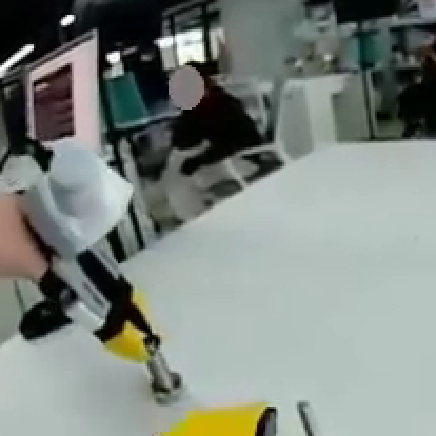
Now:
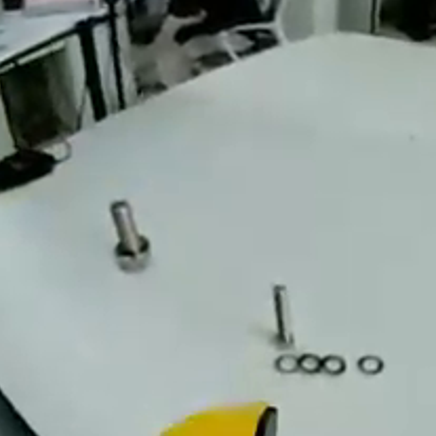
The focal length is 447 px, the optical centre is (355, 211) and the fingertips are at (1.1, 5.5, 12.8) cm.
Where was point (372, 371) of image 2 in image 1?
out of view
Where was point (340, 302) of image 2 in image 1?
[365, 407]
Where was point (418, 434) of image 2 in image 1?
out of view
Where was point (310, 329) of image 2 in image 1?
out of view
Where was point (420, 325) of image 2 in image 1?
out of view
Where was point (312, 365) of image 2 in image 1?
out of view
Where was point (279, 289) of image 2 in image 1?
[302, 405]
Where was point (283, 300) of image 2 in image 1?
[308, 414]
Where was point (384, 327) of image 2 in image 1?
[409, 420]
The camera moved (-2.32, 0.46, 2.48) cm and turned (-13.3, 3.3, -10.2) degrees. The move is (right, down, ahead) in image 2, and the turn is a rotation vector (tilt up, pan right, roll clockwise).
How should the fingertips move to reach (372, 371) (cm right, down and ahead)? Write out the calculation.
In image 1: out of view, so can't triangulate
Depth ≈ 31.2 cm
Right of the camera ≈ 1.3 cm
Down from the camera ≈ 11.8 cm
From the fingertips = (right, down, depth) - fingertips = (1.3, 11.8, 31.2) - (1.1, 5.5, 12.8) = (0.2, 6.3, 18.4) cm
If I closed now, would that point be between the fingertips? no
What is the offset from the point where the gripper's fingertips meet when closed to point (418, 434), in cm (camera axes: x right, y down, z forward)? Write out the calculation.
In image 1: out of view, so can't triangulate
Depth ≈ 26.9 cm
Right of the camera ≈ 4.2 cm
Down from the camera ≈ 14.9 cm
From the fingertips = (right, down, depth) - fingertips = (4.2, 14.9, 26.9) - (1.1, 5.5, 12.8) = (3.1, 9.4, 14.1) cm
If I closed now, would that point be between the fingertips? no
